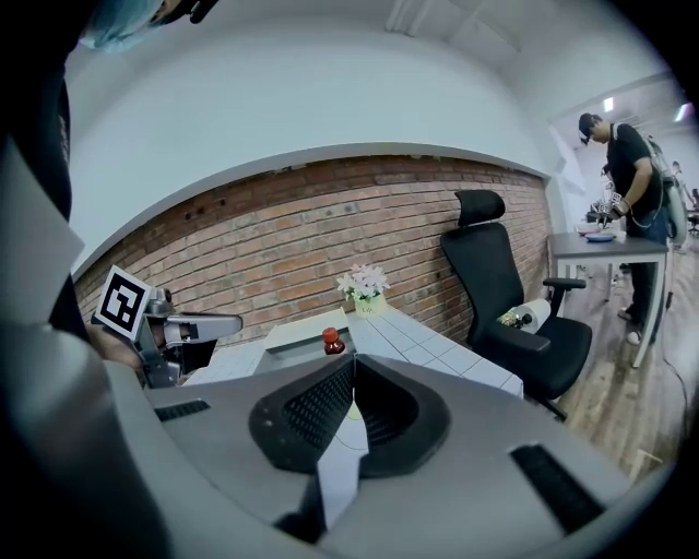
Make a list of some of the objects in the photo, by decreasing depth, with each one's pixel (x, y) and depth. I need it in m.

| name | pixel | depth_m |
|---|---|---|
| potted pink flower | [366, 285] | 0.558 |
| red-brown bottle | [333, 345] | 0.328 |

